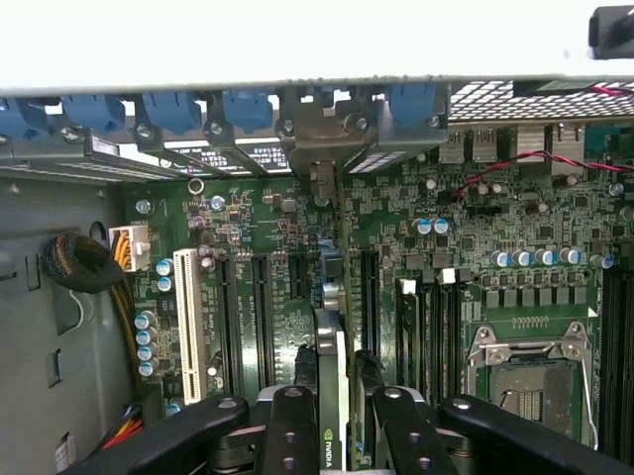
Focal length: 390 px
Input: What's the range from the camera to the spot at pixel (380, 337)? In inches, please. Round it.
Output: Roughly 9 in.
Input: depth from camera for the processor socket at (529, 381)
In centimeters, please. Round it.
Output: Roughly 23 cm.
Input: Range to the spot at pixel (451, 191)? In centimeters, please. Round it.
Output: Roughly 22 cm.
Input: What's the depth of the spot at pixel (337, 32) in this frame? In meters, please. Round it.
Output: Roughly 0.07 m.
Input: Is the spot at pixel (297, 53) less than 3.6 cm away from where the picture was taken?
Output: No.
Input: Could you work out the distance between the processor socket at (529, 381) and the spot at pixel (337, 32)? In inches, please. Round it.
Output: Roughly 9 in.
